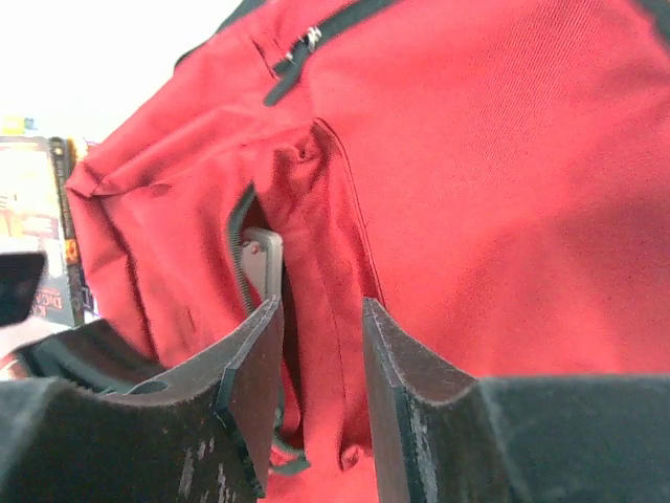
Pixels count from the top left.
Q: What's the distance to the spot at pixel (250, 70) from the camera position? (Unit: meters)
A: 0.259
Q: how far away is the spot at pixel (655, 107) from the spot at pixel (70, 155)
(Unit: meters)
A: 0.464
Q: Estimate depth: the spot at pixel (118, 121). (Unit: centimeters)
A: 39.7
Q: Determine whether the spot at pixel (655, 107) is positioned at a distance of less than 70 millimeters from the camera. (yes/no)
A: no
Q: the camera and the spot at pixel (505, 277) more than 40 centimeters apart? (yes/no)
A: no
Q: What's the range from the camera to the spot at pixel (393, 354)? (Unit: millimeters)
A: 92
